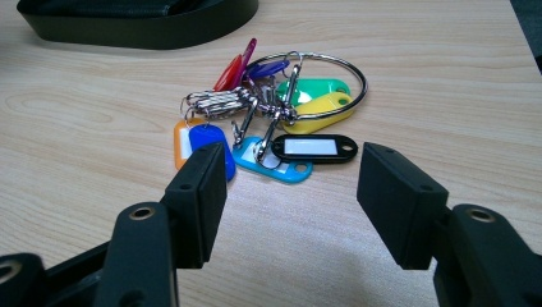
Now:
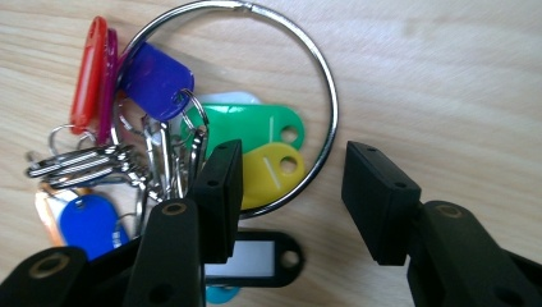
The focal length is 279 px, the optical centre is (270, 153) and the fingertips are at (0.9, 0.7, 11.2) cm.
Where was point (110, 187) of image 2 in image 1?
[223, 125]
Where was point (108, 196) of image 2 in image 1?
[220, 129]
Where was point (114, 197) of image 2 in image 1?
[224, 131]
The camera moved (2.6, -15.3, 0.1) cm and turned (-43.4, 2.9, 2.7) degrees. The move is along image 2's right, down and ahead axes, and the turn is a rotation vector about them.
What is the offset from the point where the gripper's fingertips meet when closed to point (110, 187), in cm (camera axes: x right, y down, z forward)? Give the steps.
Same point in image 1: (223, 125)
Lens distortion: small
Corrected for the turn = (223, 125) rotated by (43.4, -2.9, -2.7) degrees = (170, -167)
Disparity in y = -167 − 187 = -354 px
Pixels from centre = -167 − 153 = -320 px
Depth = (focal length × move down − pixels from centre × move ahead) / disparity = (279 × (-15.3) − (-320) × 0.1) / (-354) = (-4268.7 − (-32)) / (-354) = -4236.7 / (-354) = 12.0 cm
Right of the camera = (x − centre x) × depth / focal length = (110 − 270) × 12.0 / 279 = -6.9 cm
Down from the camera = (y − centre y) × depth / focal length = (187 − 153) × 12.0 / 279 = 1.5 cm
From the fingertips = (right, down, depth) − fingertips = (-6.9, 1.5, 12.0) − (0.9, 0.7, 11.2) = (-7.8, 0.8, 0.8) cm
Would closing now pinch that exact spot? no
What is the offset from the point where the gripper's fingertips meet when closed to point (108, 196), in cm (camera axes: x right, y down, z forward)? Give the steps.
Same point in image 1: (220, 129)
Lens distortion: small
Corrected for the turn = (220, 129) rotated by (43.4, -2.9, -2.7) degrees = (167, -158)
Disparity in y = -158 − 196 = -354 px
Pixels from centre = -158 − 153 = -311 px
Depth = (focal length × move down − pixels from centre × move ahead) / disparity = (279 × (-15.3) − (-311) × 0.1) / (-354) = (-4268.7 − (-31.1)) / (-354) = -4237.6 / (-354) = 12.0 cm
Right of the camera = (x − centre x) × depth / focal length = (108 − 270) × 12.0 / 279 = -7.0 cm
Down from the camera = (y − centre y) × depth / focal length = (196 − 153) × 12.0 / 279 = 1.8 cm
From the fingertips = (right, down, depth) − fingertips = (-7.0, 1.8, 12.0) − (0.9, 0.7, 11.2) = (-7.9, 1.1, 0.8) cm
Would closing now pinch that exact spot? no
